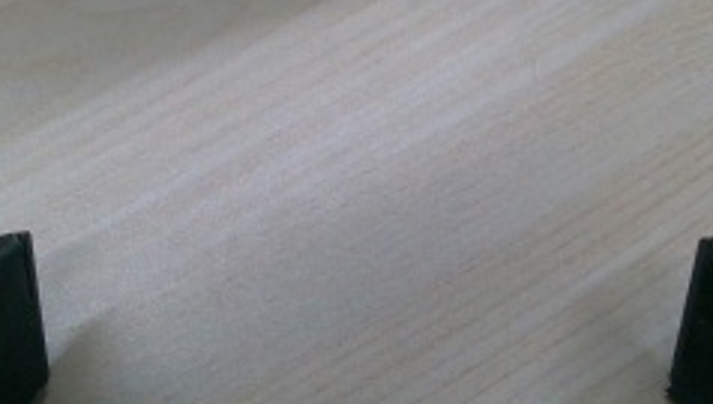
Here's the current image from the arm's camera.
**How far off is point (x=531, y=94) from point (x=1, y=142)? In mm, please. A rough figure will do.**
Approximately 98 mm.

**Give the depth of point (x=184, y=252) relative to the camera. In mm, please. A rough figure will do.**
105 mm or so.

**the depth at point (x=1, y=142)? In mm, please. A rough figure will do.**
Point (x=1, y=142) sits about 113 mm away.

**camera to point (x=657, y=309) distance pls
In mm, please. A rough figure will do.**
The depth is 107 mm.

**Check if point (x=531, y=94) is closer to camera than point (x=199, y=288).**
no

